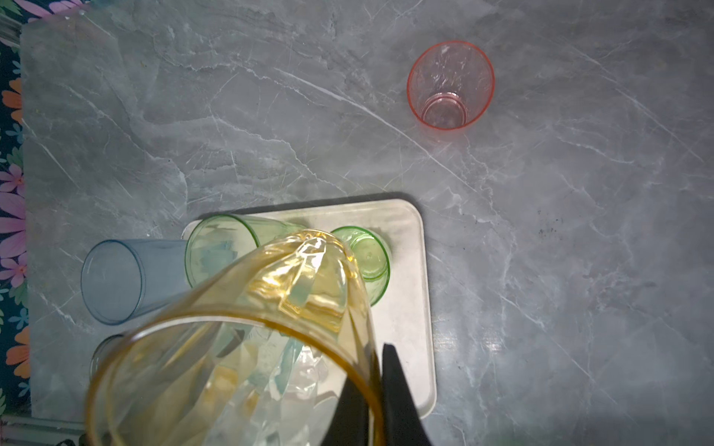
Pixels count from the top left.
[request] Tell me the distance from the camera to pixel (76, 281).
[reply] Around 45.9 cm
[request] Please determine whether pixel (504, 259) is closer to the camera than pixel (200, 241).
[reply] No
[request] how far pixel (633, 410) from pixel (585, 75)
[reply] Around 37.3 cm
[request] How far away from the viewer does pixel (633, 410) sit?
[reply] Around 28.6 cm
